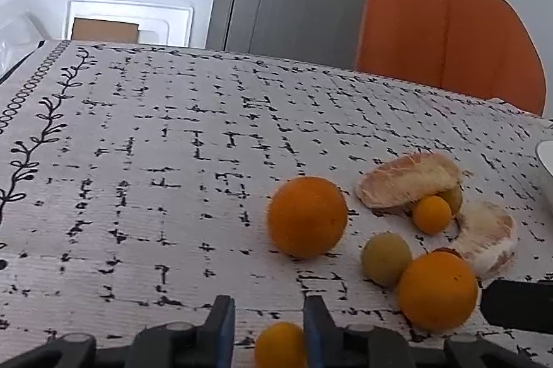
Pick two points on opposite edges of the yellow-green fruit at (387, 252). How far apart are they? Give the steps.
True size: about 2.6 cm
Endpoints: (370, 279), (399, 236)
Size in pixels = sqrt((399 - 370)^2 + (279 - 236)^2) = 52 px
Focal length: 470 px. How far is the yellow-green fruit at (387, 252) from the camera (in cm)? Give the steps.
Distance from the camera = focal length * true size / size in pixels = 470 * 2.6 / 52 = 23.5 cm
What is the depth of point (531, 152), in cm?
46.3
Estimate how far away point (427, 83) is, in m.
0.84
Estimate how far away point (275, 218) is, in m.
0.23
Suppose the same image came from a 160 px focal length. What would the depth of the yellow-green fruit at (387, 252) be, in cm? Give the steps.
Distance from the camera = focal length * true size / size in pixels = 160 * 2.6 / 52 = 8.0 cm
